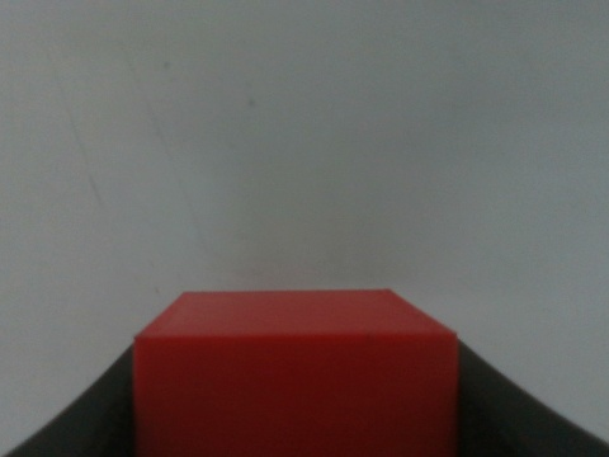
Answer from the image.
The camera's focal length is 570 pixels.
Query: Compute the norm of the vector from point x=55, y=102 to the red cube @ x=294, y=373. Answer in a sentence.
Result: The distance is about 0.122 meters.
Query: Compute the norm of the vector from point x=518, y=300 to point x=231, y=125. Answer in a sentence.
Result: The distance is about 0.109 meters.
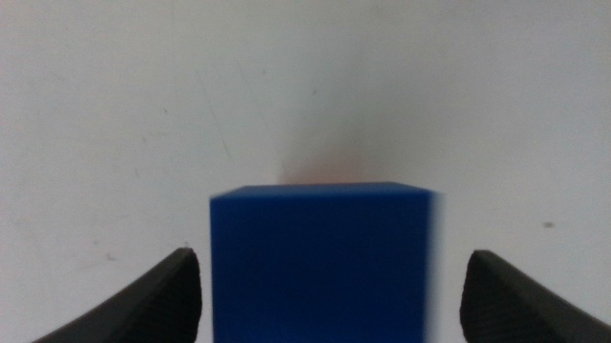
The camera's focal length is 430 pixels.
Query: Compute the norm of the vector from the blue cube @ x=323, y=262 to point x=137, y=287. Answer in a sentence.
Result: The distance is about 0.065 meters.
Query: Compute the norm of the vector from point x=410, y=101 to point x=523, y=323. Answer in a sentence.
Result: The distance is about 0.178 meters.
